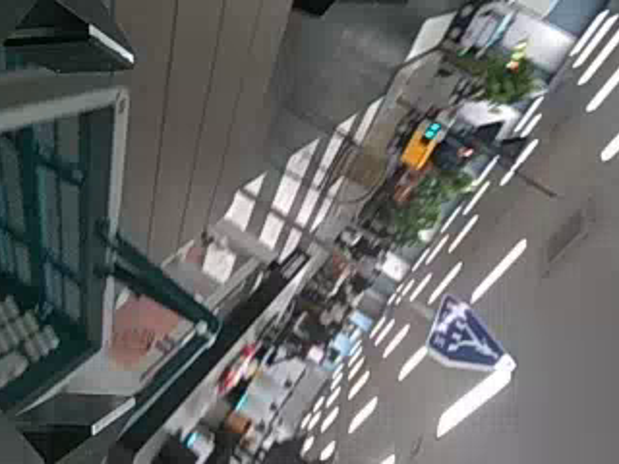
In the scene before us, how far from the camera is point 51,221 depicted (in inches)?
13.78

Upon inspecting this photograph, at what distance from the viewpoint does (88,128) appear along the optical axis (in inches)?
11.18

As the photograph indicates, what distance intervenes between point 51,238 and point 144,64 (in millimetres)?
243

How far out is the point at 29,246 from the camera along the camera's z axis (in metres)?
0.378

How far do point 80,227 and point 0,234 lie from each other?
0.103m

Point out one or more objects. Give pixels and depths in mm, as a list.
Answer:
- crate (47,232): 359 mm

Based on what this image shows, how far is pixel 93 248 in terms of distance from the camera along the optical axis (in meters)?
0.343

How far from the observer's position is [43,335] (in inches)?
15.91

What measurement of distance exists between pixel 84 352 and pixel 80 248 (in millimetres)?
118

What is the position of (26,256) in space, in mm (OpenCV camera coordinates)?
(-249, 22, 389)

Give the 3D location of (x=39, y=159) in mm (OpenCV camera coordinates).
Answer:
(-192, -52, 316)

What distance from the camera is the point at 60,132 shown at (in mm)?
295

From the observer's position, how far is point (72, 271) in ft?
1.215

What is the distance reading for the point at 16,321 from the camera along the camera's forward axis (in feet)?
1.325
